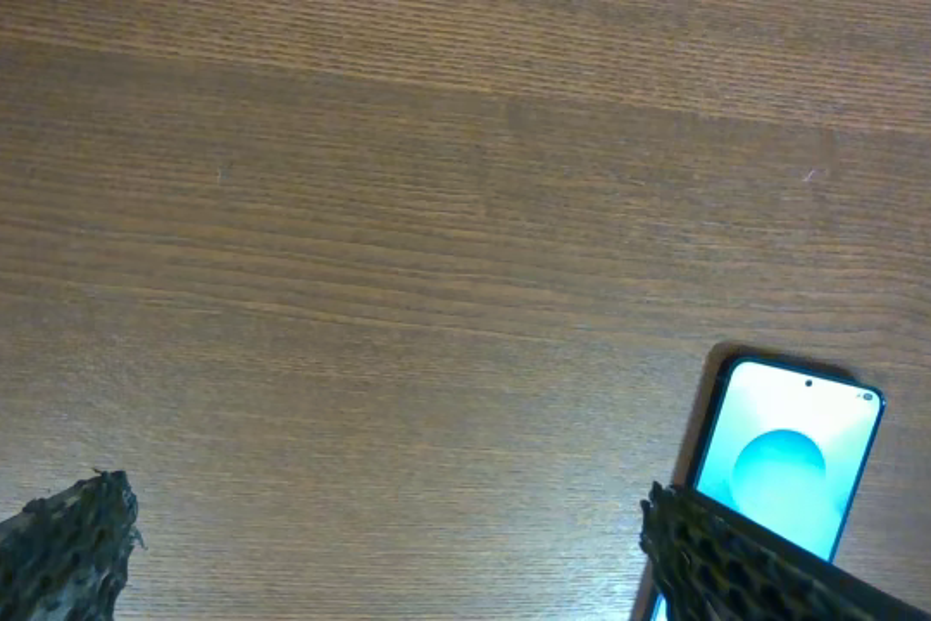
**Question:** Would a 10 centimeters advance of the TCP along its approach vector fall short of the phone?
A. Yes
B. No
**Answer:** A

**Question:** Where does the phone sit laterally compared with the fingertips?
A. left by 18.1 centimeters
B. right by 18.1 centimeters
**Answer:** B

